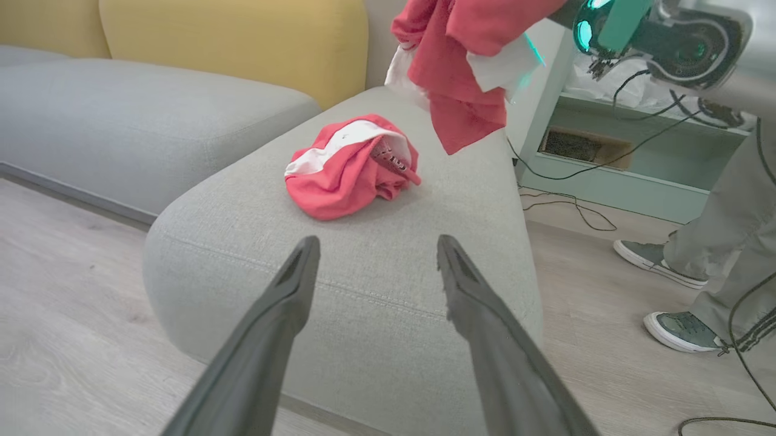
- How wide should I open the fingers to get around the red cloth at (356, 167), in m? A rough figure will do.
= 0.12
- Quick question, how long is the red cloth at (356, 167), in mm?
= 175
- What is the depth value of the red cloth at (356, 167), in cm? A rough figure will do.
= 36
